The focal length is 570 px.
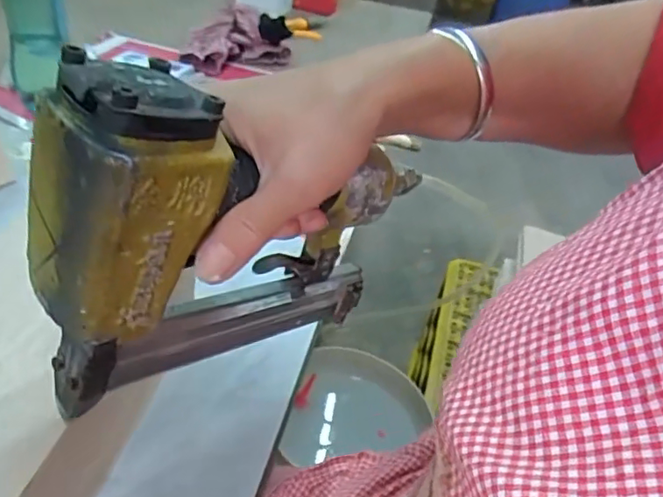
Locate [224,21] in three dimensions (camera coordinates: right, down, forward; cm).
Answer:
(-20.7, -43.8, 109.8)

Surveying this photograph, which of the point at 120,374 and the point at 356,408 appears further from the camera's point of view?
the point at 356,408

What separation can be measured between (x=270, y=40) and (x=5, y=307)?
2.780ft

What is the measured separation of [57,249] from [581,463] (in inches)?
7.27

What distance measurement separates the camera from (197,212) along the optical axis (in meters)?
0.218

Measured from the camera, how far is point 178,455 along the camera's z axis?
373mm

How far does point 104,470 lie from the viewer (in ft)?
1.134

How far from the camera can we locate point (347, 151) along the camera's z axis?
25.7 cm

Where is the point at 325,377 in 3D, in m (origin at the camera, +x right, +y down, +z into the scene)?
(-0.011, 0.207, 0.923)

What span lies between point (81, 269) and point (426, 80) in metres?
0.183

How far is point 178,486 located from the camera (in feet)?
1.158

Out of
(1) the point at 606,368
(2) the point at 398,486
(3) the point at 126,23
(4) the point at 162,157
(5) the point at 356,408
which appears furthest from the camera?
(3) the point at 126,23

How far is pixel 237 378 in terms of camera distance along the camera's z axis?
434 millimetres

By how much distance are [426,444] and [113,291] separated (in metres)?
0.268

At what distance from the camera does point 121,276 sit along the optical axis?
21.0 cm

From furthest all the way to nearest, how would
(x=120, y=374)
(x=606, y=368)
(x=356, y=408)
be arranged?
(x=356, y=408), (x=120, y=374), (x=606, y=368)

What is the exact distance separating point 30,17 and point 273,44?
0.456 m

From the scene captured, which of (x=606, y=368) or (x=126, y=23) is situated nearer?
(x=606, y=368)

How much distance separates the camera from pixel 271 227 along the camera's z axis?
24.5 centimetres

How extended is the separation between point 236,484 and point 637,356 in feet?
0.912

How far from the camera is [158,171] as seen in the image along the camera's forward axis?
19.4cm

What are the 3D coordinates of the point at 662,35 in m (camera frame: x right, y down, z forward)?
(0.174, -0.112, 0.312)

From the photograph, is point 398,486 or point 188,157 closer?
point 188,157
